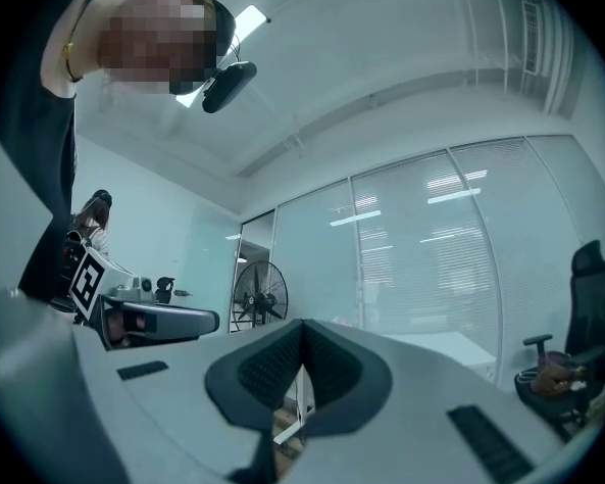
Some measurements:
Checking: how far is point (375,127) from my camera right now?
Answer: about 1609 millimeters
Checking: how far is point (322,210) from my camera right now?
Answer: about 1721 millimeters
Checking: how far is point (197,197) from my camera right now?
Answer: about 2157 millimeters
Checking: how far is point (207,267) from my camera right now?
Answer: about 2088 millimeters
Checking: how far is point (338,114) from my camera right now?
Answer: about 1905 millimeters
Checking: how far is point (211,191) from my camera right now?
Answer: about 2379 millimeters
